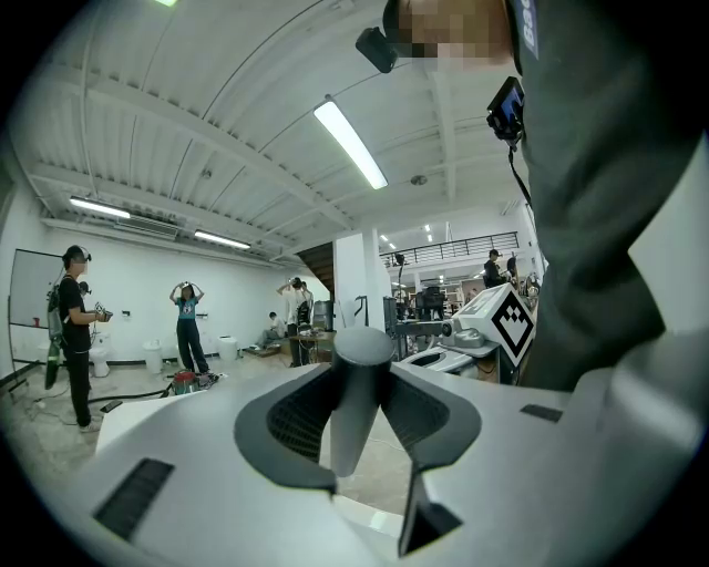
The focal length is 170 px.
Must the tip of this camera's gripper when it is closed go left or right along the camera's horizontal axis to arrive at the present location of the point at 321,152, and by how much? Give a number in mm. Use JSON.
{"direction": "left", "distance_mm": 389}

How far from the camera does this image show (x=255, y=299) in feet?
15.22

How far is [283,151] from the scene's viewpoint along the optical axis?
1588 mm

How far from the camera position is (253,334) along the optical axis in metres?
4.39

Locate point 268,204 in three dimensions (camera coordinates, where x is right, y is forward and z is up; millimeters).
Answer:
(-1488, 2594, 1366)

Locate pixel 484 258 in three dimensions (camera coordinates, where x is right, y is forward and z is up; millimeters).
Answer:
(5991, 6486, 1080)

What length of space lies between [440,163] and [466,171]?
1.627ft

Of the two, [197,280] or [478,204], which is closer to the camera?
[478,204]

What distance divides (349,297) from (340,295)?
24.2 cm

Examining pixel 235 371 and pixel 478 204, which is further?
pixel 235 371

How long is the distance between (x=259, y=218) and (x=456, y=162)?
344.4 centimetres

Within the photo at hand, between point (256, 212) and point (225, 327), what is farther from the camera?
point (225, 327)

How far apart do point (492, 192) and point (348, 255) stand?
3.17 meters

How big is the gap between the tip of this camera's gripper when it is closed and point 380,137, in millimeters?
2197

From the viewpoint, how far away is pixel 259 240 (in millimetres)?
3276

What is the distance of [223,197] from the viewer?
2169mm

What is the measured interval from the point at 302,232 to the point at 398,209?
7.396ft

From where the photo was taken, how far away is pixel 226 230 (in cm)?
317.4

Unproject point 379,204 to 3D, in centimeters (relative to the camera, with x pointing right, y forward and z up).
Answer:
(46.8, 286.9, 142.2)

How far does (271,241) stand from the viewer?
3.68m

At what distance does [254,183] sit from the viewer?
6.660 ft

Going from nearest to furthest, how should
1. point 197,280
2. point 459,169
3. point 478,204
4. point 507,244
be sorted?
1. point 459,169
2. point 478,204
3. point 197,280
4. point 507,244

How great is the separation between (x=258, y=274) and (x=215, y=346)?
243.1cm

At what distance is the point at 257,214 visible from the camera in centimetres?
283.3

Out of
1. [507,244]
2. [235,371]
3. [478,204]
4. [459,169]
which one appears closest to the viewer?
[459,169]

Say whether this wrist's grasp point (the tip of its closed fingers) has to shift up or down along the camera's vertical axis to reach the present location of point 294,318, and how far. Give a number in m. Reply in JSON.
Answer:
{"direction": "down", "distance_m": 0.617}

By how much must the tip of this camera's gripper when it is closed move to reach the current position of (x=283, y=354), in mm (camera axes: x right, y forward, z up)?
(-1852, 3873, -1854)
